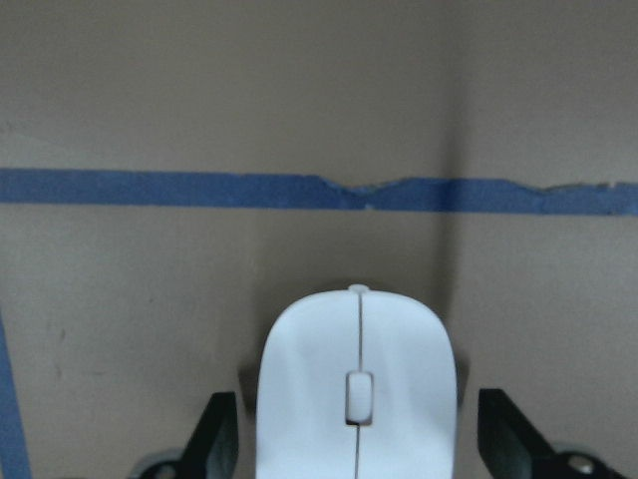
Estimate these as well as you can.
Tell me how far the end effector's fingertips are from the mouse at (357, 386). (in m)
0.038 m

